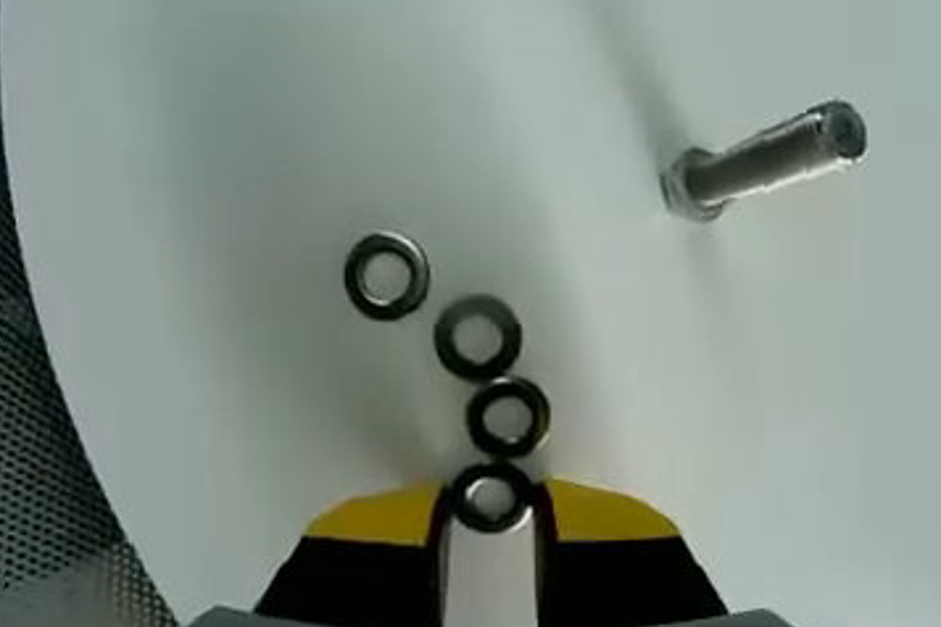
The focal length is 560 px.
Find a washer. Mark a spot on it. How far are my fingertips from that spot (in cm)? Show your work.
Where the fingertips would meet: at (517, 468), depth ≈ 12.8 cm
Washer: at (383, 241), depth ≈ 12.6 cm
Ahead = object depth - fingertip depth = 12.6 - 12.8 = -0.2 cm
Right of the fingertips ≈ -3.1 cm
Down from the fingertips ≈ -5.5 cm
Straight-line distance = sqrt(ahead^2 + right^2 + down^2) = sqrt((-0.2)^2 + (-3.1)^2 + (-5.5)^2) = 6.3 cm
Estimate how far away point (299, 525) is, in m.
0.124
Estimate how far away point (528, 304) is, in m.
0.126
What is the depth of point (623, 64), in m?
0.128
